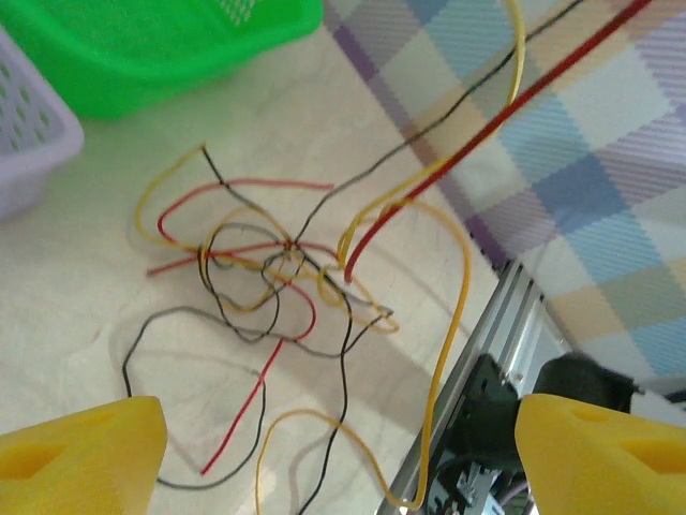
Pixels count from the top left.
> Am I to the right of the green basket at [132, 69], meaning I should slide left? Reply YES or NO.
YES
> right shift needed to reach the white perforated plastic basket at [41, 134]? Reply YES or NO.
NO
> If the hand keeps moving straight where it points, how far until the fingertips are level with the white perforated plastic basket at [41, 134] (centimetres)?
16.7 cm
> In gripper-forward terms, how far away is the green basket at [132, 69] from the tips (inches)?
7.2 in
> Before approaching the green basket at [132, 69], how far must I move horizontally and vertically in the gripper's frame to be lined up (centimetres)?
left 11.2 cm and up 6.6 cm
